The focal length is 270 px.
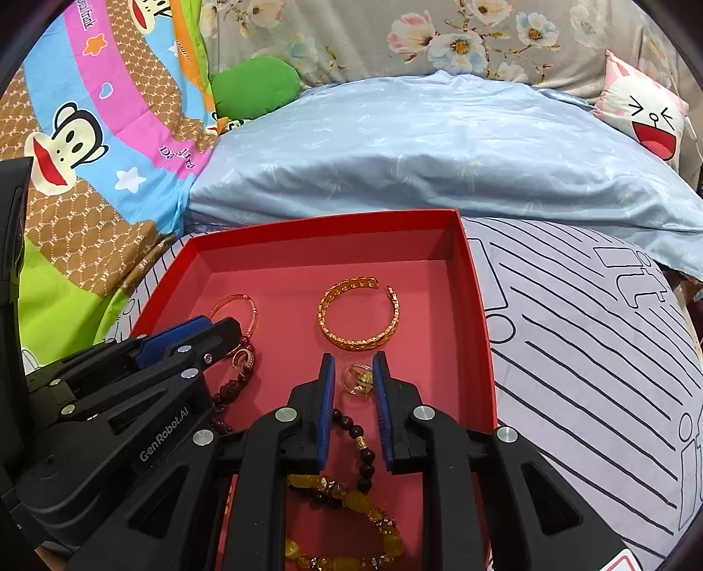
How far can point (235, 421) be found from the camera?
153 mm

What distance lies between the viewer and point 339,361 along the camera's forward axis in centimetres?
17.1

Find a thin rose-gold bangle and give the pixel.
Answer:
[235, 314]

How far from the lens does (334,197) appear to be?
347 millimetres

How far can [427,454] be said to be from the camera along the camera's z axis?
62 mm

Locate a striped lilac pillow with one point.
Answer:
(593, 352)

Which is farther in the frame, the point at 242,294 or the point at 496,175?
the point at 496,175

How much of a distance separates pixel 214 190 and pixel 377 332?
14.00 inches

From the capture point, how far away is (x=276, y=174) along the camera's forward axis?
33.9 centimetres

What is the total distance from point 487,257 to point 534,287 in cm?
4.7

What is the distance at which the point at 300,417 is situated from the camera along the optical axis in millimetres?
75

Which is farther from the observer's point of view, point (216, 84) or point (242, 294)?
point (216, 84)

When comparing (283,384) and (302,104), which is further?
(302,104)

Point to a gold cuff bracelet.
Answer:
(360, 314)

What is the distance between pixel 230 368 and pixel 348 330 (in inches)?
3.61

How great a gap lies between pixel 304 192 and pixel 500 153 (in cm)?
26.7

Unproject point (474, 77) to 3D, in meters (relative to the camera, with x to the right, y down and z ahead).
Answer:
(0.436, -0.783, 0.667)

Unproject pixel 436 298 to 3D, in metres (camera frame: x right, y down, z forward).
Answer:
(0.059, 0.002, 0.187)

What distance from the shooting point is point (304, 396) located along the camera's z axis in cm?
9.0

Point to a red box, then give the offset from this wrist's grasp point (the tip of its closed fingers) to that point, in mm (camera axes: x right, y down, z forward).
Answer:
(479,316), offset (59, -26, -9)

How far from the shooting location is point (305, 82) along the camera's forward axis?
2.700 ft

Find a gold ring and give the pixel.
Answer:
[360,380]
